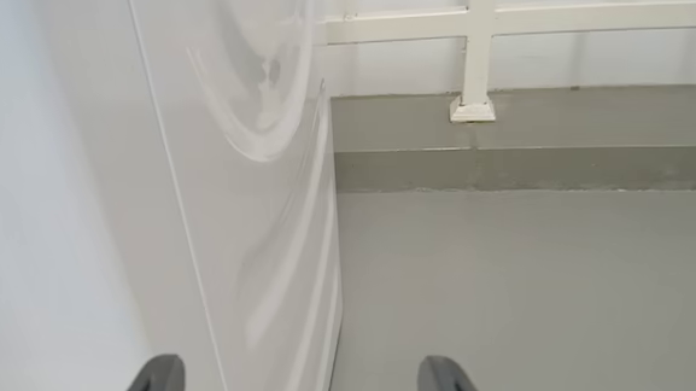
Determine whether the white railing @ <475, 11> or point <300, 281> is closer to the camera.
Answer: point <300, 281>
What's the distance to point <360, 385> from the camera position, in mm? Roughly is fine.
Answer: 644
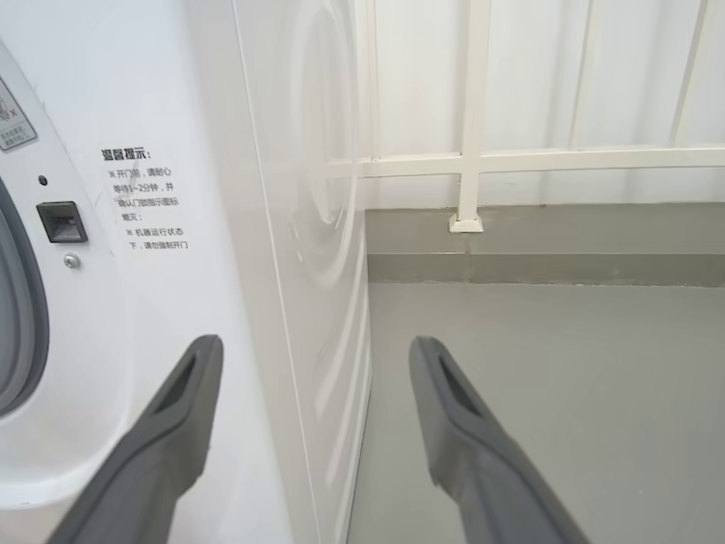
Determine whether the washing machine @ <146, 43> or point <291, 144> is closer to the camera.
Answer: washing machine @ <146, 43>
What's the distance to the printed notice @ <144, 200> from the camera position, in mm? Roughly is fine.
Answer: 197
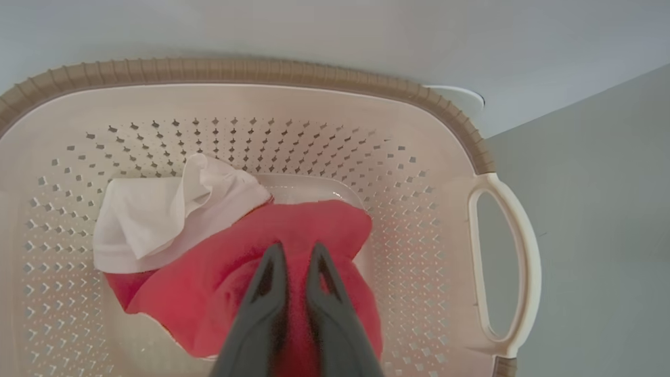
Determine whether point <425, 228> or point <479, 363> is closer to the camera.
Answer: point <479, 363>
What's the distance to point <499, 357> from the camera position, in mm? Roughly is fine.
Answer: 160
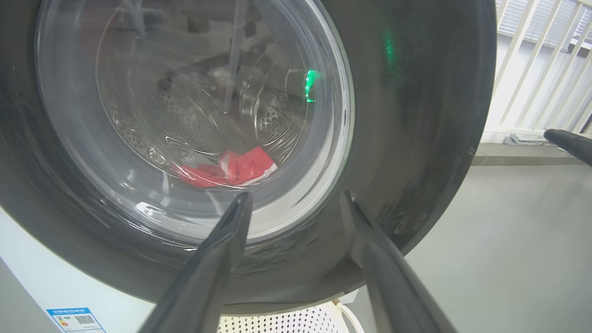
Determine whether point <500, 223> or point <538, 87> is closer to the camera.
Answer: point <500, 223>
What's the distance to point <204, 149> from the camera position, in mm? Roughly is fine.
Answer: 361
